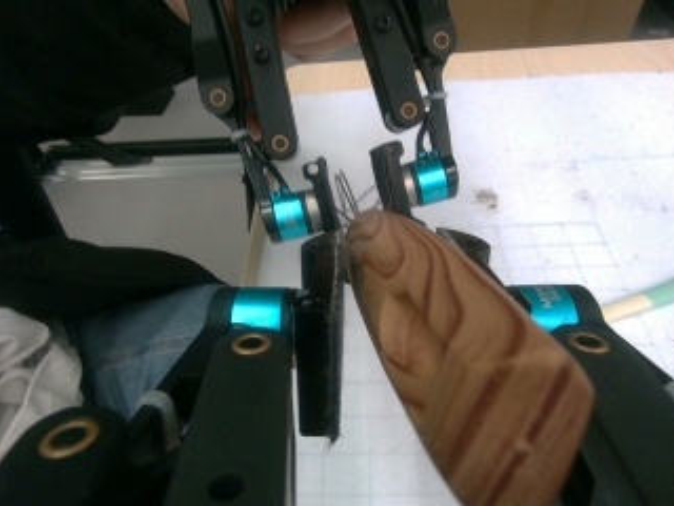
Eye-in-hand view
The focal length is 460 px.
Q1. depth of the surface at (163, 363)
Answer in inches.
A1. About 13.9 inches

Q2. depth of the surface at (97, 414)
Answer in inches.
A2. About 2.2 inches

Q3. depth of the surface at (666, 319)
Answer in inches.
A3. About 10.7 inches

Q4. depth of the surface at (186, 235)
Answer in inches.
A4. About 50.7 inches

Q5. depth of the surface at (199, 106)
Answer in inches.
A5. About 66.2 inches

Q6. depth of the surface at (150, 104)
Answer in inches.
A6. About 67.1 inches

